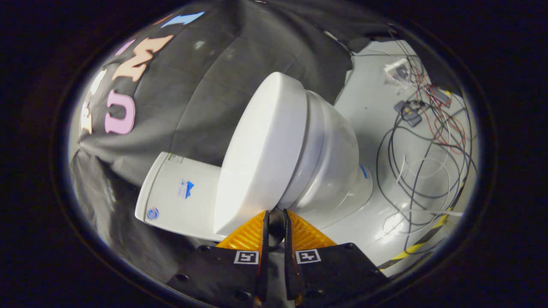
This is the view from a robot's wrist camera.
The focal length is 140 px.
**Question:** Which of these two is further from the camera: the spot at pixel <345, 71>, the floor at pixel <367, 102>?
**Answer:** The spot at pixel <345, 71> is further away.

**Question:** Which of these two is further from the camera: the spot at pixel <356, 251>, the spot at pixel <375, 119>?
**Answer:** The spot at pixel <375, 119> is further away.

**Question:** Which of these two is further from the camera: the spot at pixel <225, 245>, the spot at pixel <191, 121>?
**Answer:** The spot at pixel <191, 121> is further away.

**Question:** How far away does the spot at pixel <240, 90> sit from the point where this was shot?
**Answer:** Close to 62.0 cm.

